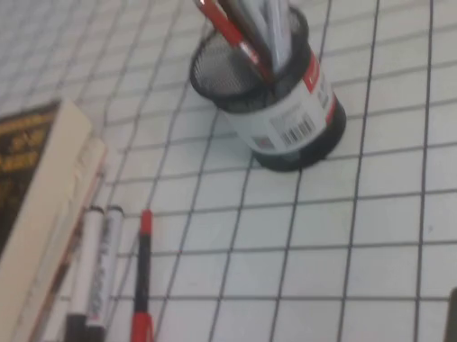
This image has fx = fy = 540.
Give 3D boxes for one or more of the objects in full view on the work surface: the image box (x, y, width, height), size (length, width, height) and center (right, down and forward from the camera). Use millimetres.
black mesh pen holder: [190, 8, 156, 164], [91, 69, 95], [34, -50, 422] mm

